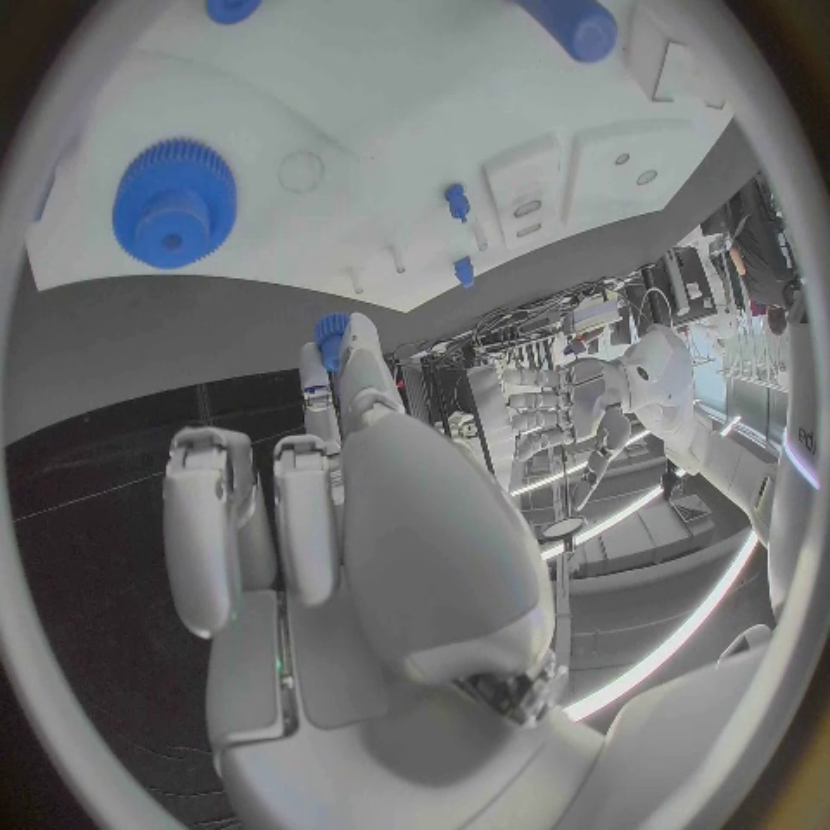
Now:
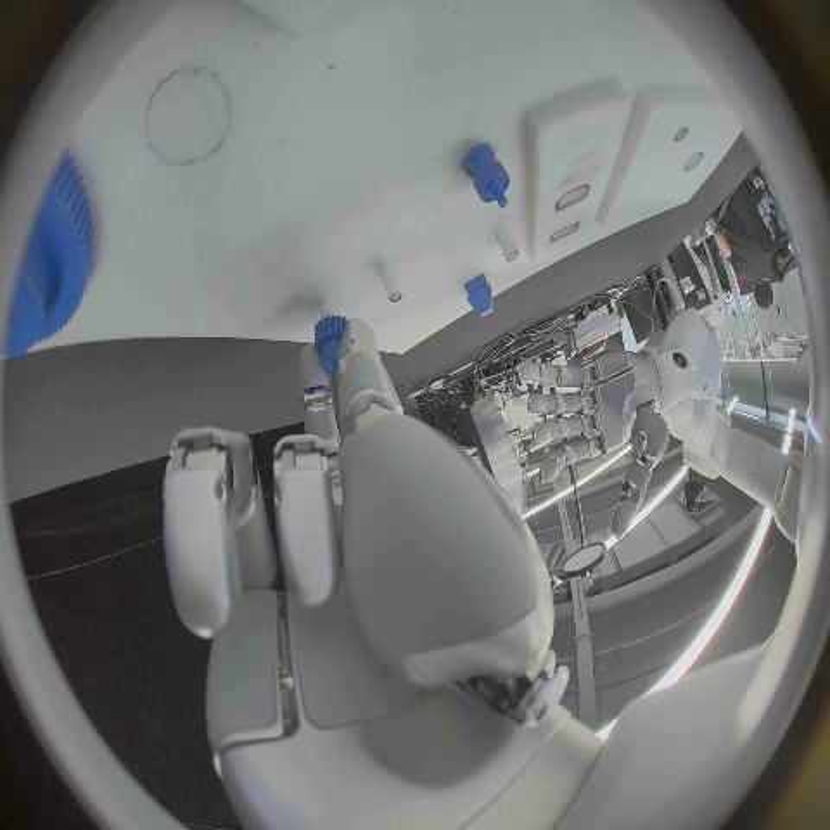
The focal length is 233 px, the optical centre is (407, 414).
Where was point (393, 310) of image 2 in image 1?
[399, 278]
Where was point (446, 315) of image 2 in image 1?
[442, 284]
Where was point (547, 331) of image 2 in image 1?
[542, 309]
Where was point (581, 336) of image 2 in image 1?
[579, 320]
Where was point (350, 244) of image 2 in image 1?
[374, 236]
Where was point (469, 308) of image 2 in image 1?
[458, 282]
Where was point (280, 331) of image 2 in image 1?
[322, 285]
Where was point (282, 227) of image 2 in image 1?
[337, 226]
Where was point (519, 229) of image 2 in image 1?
[492, 227]
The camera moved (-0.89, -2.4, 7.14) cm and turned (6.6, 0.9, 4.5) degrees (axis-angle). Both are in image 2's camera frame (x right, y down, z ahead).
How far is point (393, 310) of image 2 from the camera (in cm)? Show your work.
In image 1: (399, 278)
Lens distortion: too large to triangulate
Depth ≈ 16.9 cm
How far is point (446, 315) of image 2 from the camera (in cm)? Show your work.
In image 1: (442, 284)
Lens distortion: too large to triangulate
Depth ≈ 22.3 cm
